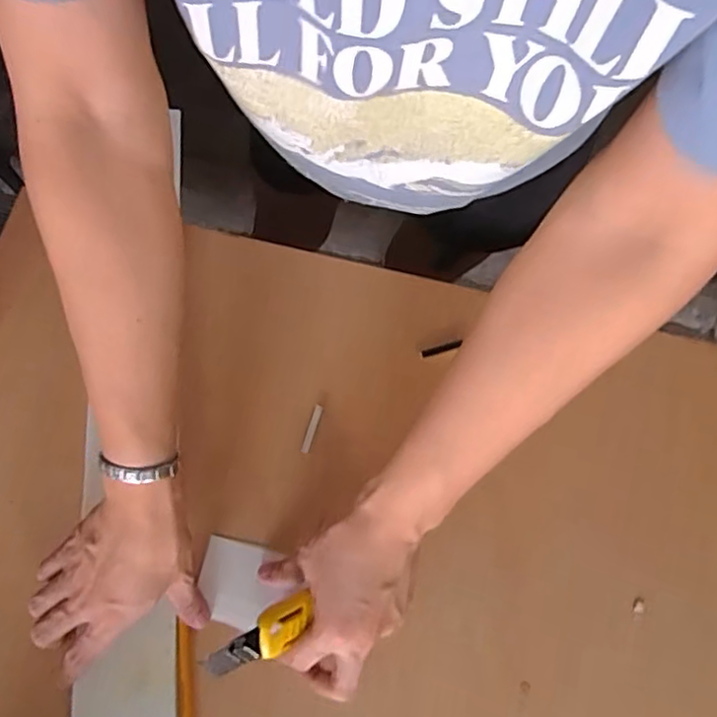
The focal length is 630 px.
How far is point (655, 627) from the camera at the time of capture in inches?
21.03

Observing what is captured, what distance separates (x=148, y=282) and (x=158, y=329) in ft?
0.099

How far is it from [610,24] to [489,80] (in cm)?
6.9

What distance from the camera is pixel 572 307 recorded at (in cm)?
34.0

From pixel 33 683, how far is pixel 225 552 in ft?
0.569

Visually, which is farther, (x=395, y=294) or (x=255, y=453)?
(x=395, y=294)

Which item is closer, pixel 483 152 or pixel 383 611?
pixel 483 152

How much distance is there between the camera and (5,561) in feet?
1.540

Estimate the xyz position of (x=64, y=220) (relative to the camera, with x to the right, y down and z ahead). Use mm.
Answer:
(-160, -75, 319)

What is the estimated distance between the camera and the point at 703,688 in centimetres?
53.0

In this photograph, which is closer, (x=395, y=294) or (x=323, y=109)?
(x=323, y=109)

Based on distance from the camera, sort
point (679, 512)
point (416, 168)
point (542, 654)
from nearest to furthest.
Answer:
point (416, 168) < point (542, 654) < point (679, 512)

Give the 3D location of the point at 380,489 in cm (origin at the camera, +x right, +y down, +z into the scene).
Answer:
(1.1, 8.6, 42.0)

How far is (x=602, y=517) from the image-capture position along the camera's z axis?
55.5cm

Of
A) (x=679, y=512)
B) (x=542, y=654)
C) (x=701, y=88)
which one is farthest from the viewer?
(x=679, y=512)

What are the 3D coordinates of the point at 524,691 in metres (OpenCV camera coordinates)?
(0.121, 0.254, 0.505)

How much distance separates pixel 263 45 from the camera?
1.042 ft

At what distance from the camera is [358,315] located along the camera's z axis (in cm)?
58.2

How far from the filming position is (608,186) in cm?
31.3

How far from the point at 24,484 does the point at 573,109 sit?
47.7 cm

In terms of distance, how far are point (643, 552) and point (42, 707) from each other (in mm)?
490

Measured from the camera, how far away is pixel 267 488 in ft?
1.699

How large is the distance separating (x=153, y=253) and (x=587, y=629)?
1.433ft
